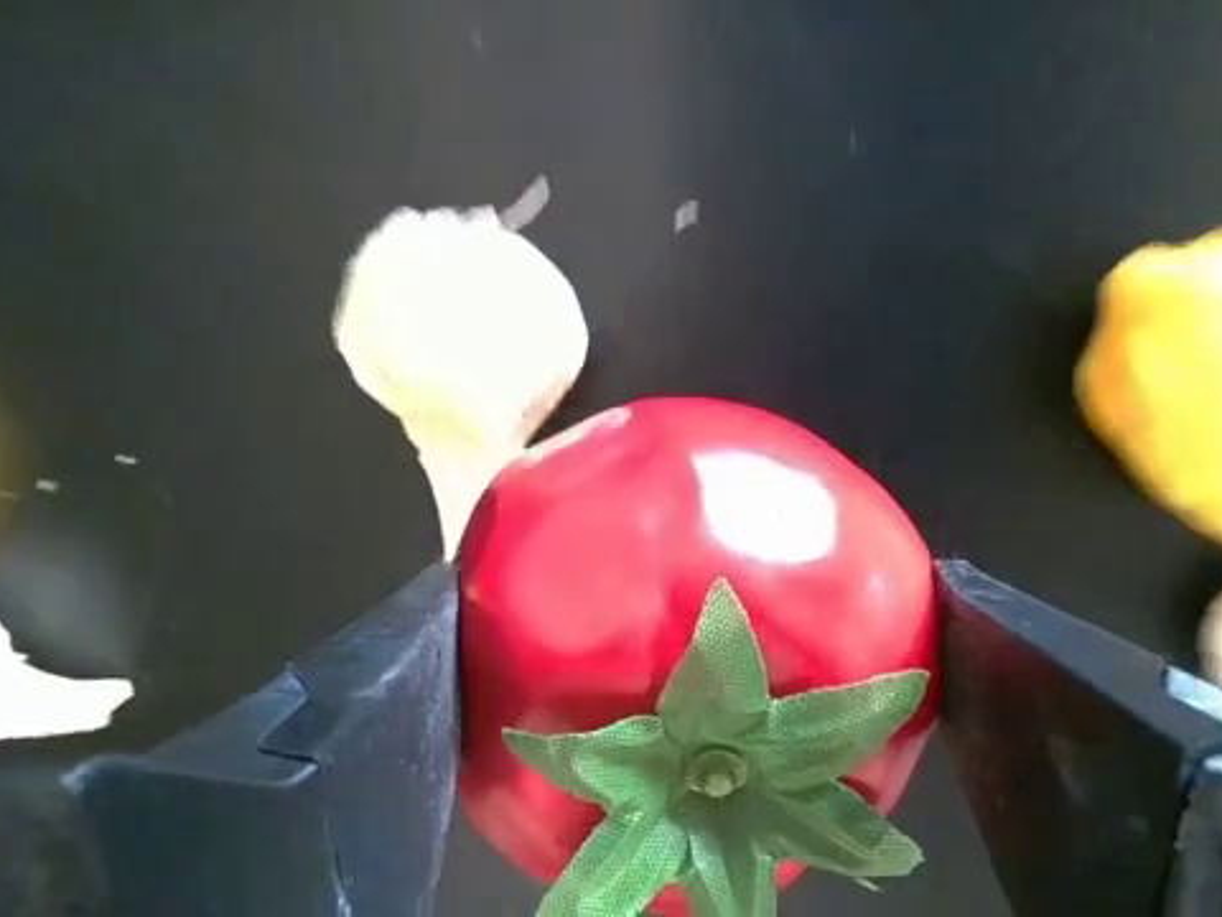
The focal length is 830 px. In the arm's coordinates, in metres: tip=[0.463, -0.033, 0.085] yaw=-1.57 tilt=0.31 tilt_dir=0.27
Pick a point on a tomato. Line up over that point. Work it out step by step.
Tomato: pixel (688, 497)
Spot straight below the gripper: (718, 601)
Offset right in the image ~ -0.004 m
Offset up in the image ~ 0.016 m
Image right, in the arm's axes = (cos(yaw), sin(yaw)) = (cos(-1.57), sin(-1.57)) = (0.001, -1.000)
Image up, in the arm's axes = (-sin(yaw), cos(yaw)) = (1.000, 0.001)
Move = offset right * image right + offset up * image up = -0.004 * (0.001, -1.000) + 0.016 * (1.000, 0.001) = (0.016, 0.004) m
New position = tip + move = (0.463, -0.033) + (0.016, 0.004) = (0.479, -0.029) m
Distance to move = sqrt(0.016**2 + 0.004**2) = 0.016 m
Lined up to begin with (within 0.02 m)? 0.016 < 0.02, so yes
